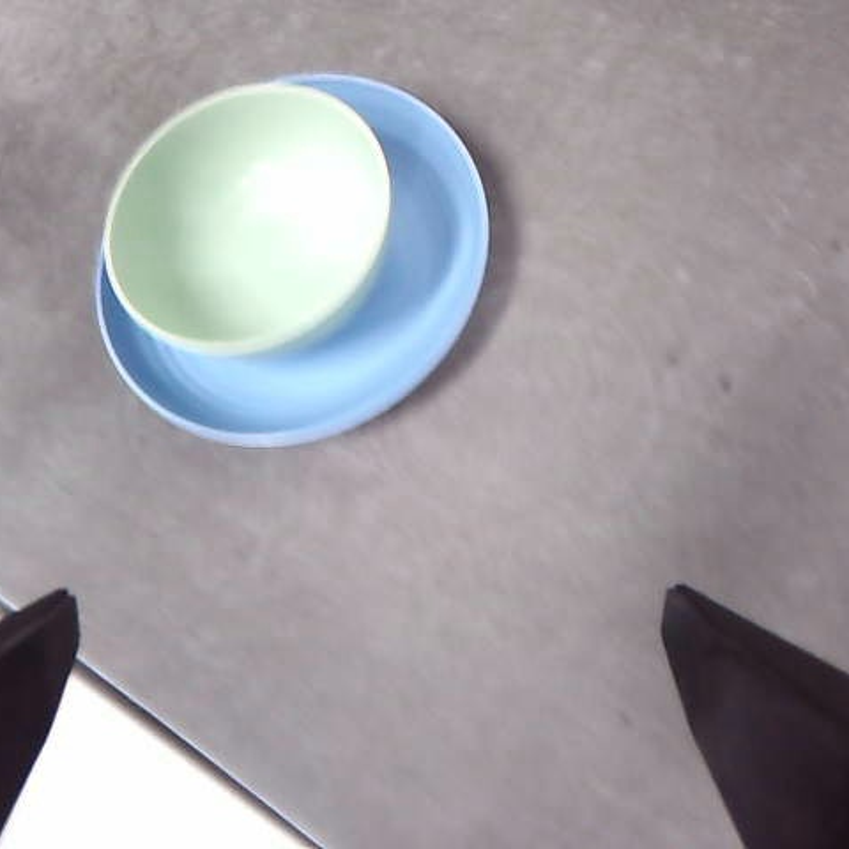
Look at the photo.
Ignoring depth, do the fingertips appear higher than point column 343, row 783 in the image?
Yes.

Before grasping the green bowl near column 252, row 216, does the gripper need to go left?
Yes.

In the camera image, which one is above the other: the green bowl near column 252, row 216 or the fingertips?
The green bowl near column 252, row 216.

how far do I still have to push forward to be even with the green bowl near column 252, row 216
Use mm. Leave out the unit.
319

